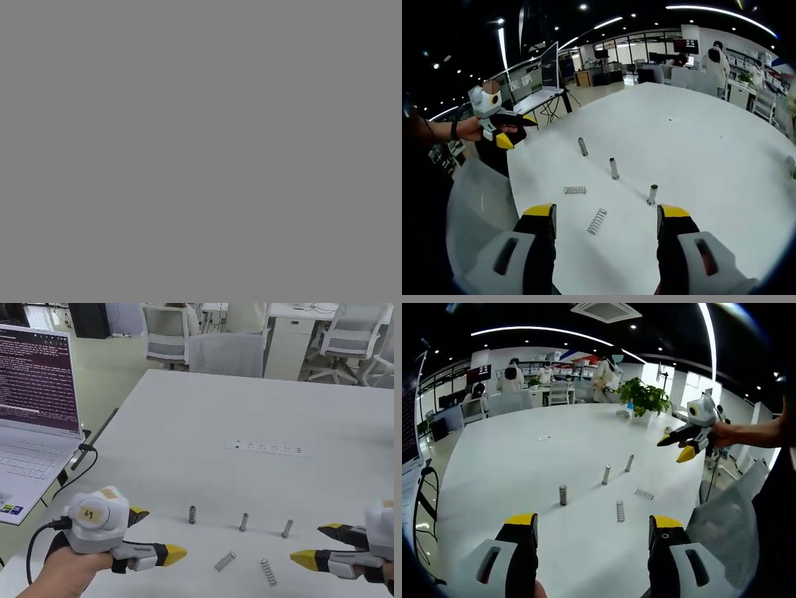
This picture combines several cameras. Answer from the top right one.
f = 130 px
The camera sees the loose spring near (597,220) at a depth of 0.224 m.
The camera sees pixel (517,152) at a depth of 0.482 m.
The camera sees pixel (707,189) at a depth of 0.214 m.
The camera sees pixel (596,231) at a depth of 0.205 m.
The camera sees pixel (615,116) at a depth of 0.550 m.
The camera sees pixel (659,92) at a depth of 0.755 m.
